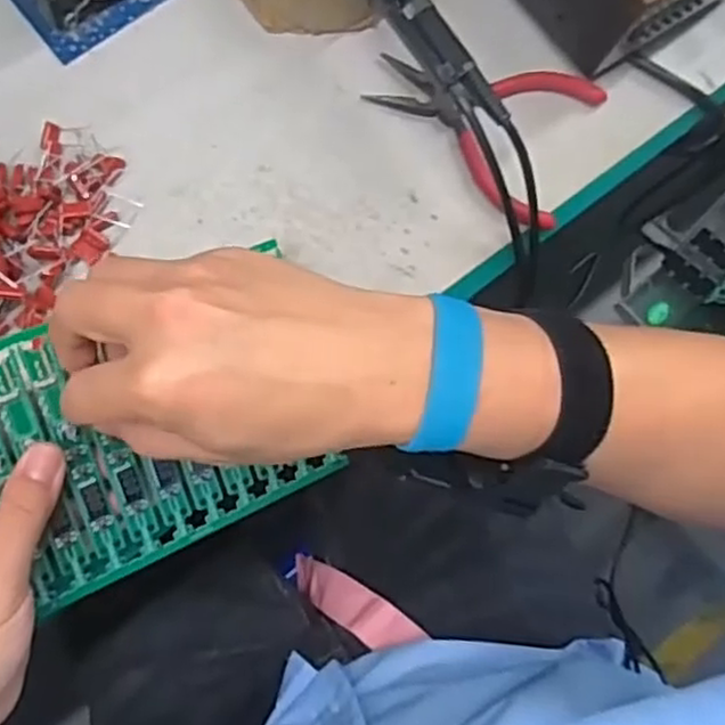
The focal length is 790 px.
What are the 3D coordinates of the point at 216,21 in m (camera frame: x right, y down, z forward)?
(-0.084, -0.197, 0.433)

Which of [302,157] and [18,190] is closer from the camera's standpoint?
[18,190]

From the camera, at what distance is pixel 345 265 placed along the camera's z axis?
0.41 meters

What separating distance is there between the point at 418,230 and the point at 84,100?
7.76 inches

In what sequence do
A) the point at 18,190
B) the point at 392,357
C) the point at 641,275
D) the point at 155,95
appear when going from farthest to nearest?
1. the point at 641,275
2. the point at 155,95
3. the point at 18,190
4. the point at 392,357

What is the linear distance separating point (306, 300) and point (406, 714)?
0.797 ft

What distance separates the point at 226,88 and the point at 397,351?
8.92 inches

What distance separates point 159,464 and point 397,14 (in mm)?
247

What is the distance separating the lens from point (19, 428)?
1.078 ft

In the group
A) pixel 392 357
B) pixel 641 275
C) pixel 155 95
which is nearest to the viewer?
pixel 392 357

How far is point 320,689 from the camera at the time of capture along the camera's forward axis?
0.48 m

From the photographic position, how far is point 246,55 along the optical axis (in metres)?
0.43

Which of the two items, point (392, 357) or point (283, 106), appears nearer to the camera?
point (392, 357)

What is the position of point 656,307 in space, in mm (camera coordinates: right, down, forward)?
(255, -52, 741)

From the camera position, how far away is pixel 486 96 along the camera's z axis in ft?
1.26

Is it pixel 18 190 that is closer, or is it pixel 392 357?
pixel 392 357

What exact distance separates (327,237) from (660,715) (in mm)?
250

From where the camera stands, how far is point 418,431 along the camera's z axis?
29.1 centimetres

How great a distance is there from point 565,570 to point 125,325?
42.2 centimetres

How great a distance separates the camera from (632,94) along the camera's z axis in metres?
0.46

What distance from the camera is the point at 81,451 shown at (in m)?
0.34

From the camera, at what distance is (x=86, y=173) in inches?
15.53

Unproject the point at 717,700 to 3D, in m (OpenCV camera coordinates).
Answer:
(0.120, 0.115, 0.304)
